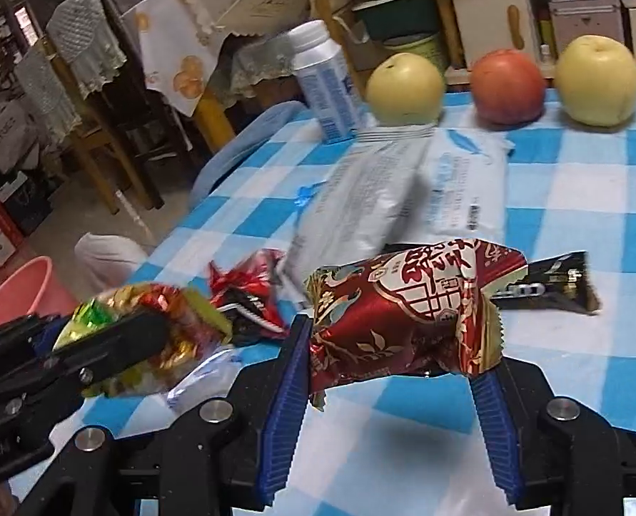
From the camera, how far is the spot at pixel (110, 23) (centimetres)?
113.8

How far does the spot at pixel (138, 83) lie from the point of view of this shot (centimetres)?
138.2

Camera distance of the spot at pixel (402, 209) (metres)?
0.285

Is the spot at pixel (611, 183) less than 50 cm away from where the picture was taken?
yep

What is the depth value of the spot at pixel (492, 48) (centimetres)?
120.5

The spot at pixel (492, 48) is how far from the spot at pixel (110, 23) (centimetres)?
124.0

